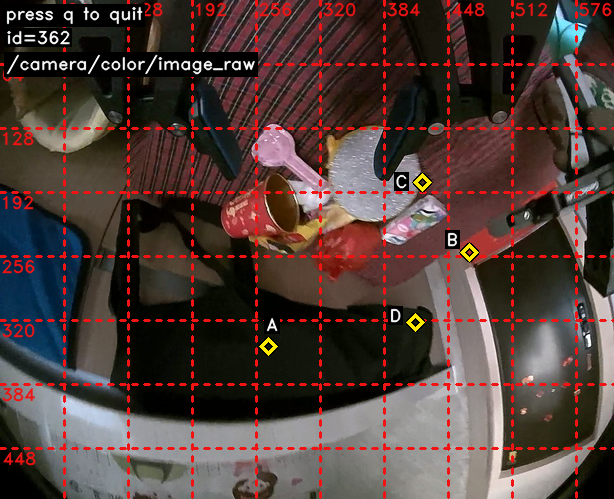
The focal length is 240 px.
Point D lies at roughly 49.8cm from the camera.
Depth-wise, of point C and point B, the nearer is point C.
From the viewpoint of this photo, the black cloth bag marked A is 27.5cm away.
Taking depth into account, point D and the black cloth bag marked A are 38.4cm apart.
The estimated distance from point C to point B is 174.5cm.
